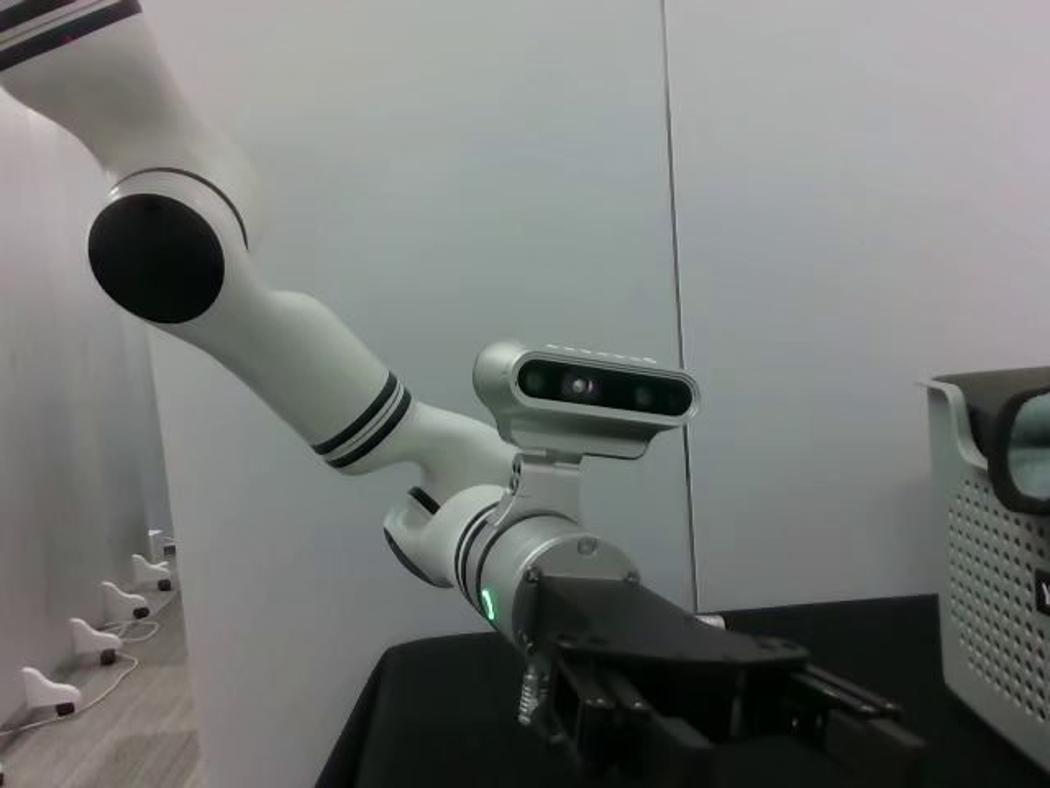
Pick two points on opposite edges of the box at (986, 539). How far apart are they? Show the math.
Actual size ≈ 20.5 cm
Opposite edges: (986, 373), (986, 721)
Size in pixels = 721 - 373 = 348 px
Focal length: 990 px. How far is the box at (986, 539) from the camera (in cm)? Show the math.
Depth = focal length · actual size / size in pixels = 990 · 20.5 / 348 = 58.3 cm
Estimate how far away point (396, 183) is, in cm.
76.2
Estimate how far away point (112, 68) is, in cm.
42.1
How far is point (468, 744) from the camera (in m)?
0.61
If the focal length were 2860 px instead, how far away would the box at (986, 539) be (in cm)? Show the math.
Depth = focal length · actual size / size in pixels = 2860 · 20.5 / 348 = 168.5 cm
